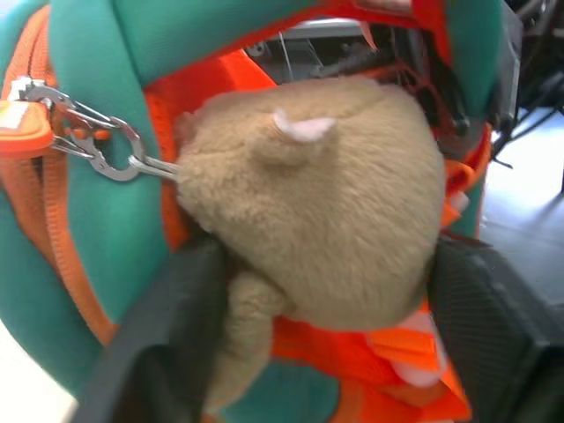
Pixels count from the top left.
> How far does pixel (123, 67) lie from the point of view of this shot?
~79 millimetres
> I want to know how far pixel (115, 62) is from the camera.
~78 millimetres
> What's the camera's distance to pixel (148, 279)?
~78 millimetres
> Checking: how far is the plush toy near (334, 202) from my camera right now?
~76 millimetres
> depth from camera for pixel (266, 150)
~72 millimetres
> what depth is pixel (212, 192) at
~76 millimetres
